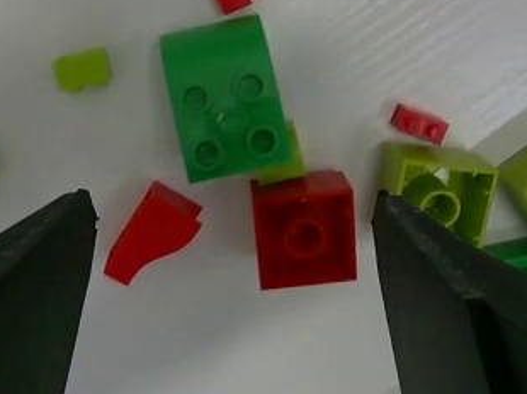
**Question:** Would the green brick near <218, 72> have to shift left in the image to move horizontally toward the red lego near <306, 235>?
**Answer:** no

**Question:** In a top-to-bottom list of what's in the photo, would the green brick near <218, 72> be placed ahead of the red lego near <306, 235>?
**Answer:** yes

**Question:** If the red lego near <306, 235> and the green brick near <218, 72> traded places, would the red lego near <306, 235> then be on the left or right of the green brick near <218, 72> in the photo?
**Answer:** left

